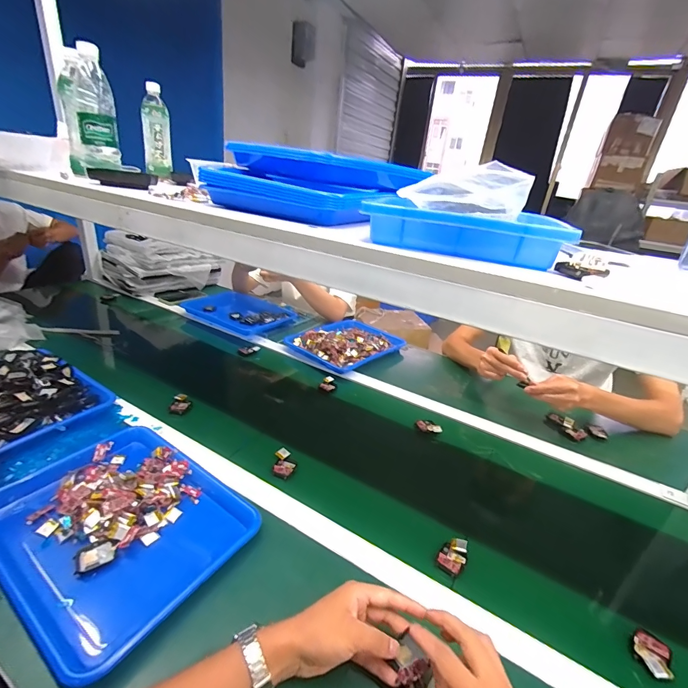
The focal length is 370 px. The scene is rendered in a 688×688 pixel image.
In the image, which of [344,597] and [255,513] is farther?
[255,513]

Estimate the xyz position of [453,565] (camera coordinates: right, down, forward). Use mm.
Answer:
(152, 307, 511)

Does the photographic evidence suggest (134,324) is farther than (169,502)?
Yes

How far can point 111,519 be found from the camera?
0.498 meters

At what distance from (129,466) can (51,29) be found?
1.250 m

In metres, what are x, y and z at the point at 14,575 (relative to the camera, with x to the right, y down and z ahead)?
(-0.399, 0.280, 0.446)

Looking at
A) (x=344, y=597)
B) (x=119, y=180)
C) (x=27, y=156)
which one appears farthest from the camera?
(x=27, y=156)

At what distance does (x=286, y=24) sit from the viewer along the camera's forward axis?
220.4 cm

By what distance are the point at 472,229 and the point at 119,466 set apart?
2.087 ft

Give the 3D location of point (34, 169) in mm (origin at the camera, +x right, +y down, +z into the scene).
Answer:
(-616, -349, 734)

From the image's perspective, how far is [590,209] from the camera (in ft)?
2.618

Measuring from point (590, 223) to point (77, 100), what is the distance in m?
1.012

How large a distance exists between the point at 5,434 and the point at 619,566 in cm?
129.8

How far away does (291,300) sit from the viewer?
145.7 cm

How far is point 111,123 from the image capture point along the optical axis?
67.1 centimetres

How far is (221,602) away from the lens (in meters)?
0.454

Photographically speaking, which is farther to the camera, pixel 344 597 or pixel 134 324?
pixel 134 324

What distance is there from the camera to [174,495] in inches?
21.85

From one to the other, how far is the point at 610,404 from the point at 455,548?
0.541 meters

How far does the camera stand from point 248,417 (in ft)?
7.145

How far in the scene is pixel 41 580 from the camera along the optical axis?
44.7cm

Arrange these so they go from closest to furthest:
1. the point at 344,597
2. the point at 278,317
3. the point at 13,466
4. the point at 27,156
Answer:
1. the point at 344,597
2. the point at 13,466
3. the point at 27,156
4. the point at 278,317

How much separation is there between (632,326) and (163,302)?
132.3 centimetres
